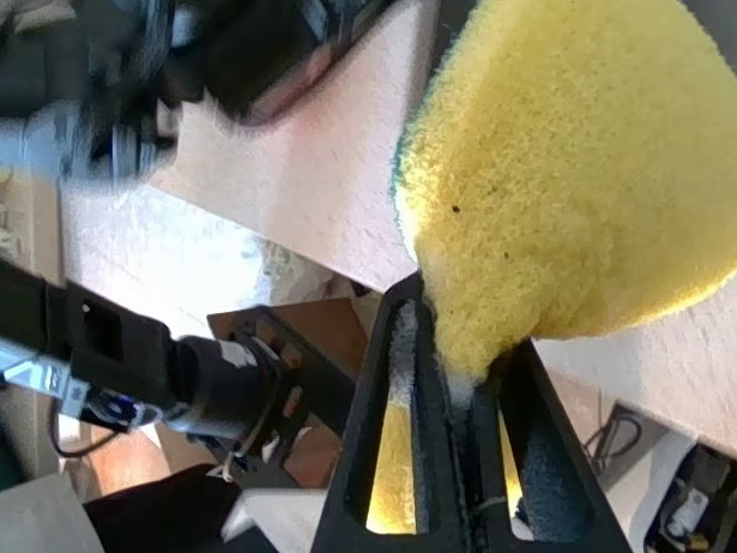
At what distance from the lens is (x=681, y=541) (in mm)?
1124

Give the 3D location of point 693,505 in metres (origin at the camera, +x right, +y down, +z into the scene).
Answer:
(0.477, 0.337, 1.118)

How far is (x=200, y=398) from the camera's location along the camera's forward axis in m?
0.649

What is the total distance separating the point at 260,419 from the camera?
0.697 m

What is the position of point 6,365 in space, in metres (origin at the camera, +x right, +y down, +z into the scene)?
(-0.227, 0.056, 0.481)

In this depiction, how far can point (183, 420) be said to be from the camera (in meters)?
0.653

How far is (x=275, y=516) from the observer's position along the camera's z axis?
37.1 cm

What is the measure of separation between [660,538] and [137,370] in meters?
0.898

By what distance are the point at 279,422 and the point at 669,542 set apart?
731 mm

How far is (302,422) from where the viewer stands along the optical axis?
697 mm

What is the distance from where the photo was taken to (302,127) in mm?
653

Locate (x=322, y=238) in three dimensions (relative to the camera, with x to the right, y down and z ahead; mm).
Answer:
(-39, -31, 645)

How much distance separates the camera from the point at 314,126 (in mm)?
641

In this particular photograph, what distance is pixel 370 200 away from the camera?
0.593 meters
